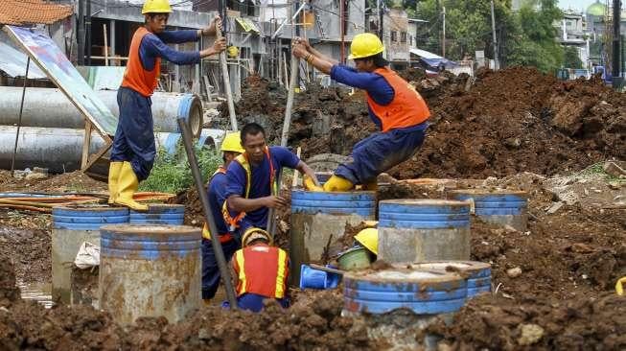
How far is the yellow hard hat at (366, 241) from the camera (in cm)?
854.7
